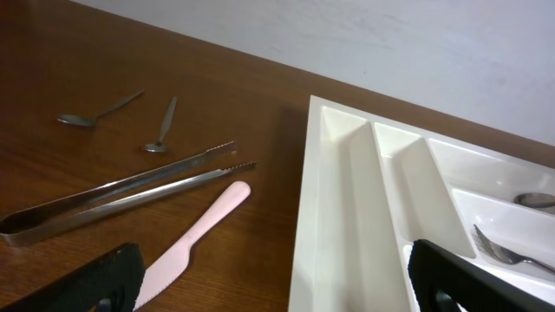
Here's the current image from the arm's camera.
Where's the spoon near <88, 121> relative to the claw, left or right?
Left
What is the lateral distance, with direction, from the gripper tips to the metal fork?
Right by 26.9 cm
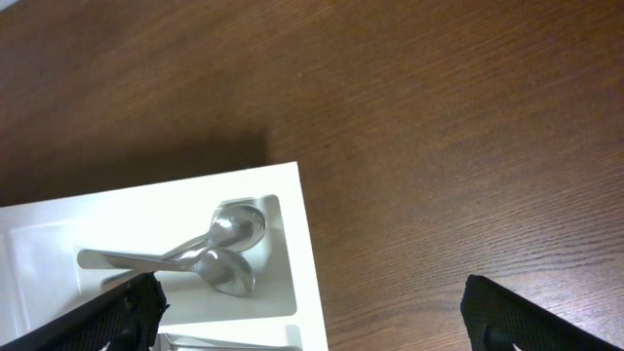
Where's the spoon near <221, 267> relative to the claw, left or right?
Left
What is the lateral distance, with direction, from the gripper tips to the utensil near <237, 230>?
Left by 6.3 cm
